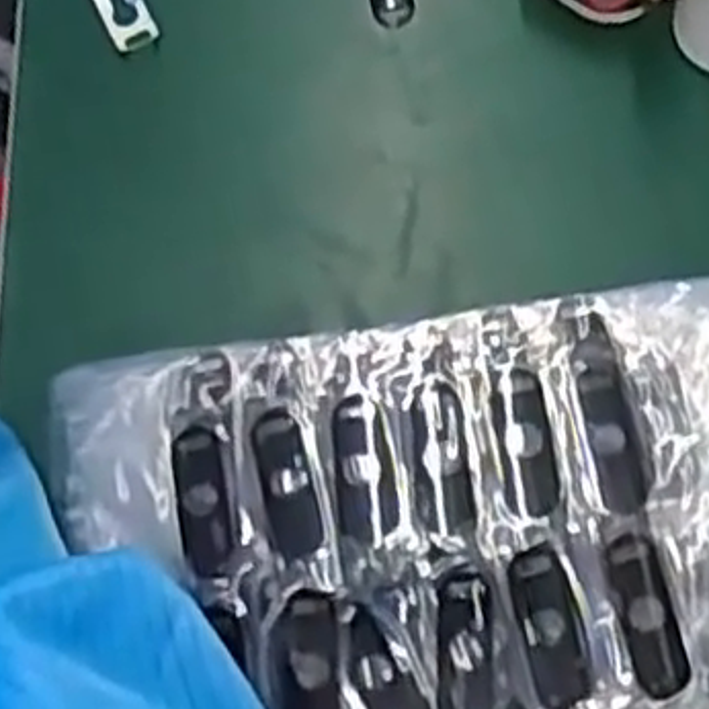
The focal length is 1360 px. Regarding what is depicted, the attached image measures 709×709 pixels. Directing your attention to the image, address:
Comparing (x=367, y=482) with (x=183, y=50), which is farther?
(x=183, y=50)

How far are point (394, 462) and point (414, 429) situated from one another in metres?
0.010

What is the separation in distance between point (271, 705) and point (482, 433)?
0.294 feet

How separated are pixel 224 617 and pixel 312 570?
2.7 centimetres

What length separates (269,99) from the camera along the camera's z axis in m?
0.443

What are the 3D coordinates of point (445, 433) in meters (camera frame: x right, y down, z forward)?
(0.025, 0.021, 0.375)

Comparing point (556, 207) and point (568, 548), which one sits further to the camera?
point (556, 207)

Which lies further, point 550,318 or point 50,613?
point 550,318

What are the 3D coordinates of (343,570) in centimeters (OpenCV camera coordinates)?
(-0.3, 5.6, 36.7)

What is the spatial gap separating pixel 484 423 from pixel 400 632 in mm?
59

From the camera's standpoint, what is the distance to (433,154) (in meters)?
0.438

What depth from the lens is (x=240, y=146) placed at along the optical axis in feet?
1.427

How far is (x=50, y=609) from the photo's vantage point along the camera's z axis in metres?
0.338

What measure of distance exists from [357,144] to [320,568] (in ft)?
0.465

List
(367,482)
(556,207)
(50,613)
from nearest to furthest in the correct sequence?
(50,613), (367,482), (556,207)

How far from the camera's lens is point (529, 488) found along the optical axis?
1.215 ft

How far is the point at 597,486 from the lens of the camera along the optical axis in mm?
368

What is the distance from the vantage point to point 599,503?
0.366m

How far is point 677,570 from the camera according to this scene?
36.1cm

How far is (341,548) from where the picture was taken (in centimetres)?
36.8

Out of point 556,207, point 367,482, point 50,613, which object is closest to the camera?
point 50,613

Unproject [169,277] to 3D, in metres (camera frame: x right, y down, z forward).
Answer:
(-0.058, -0.024, 0.424)
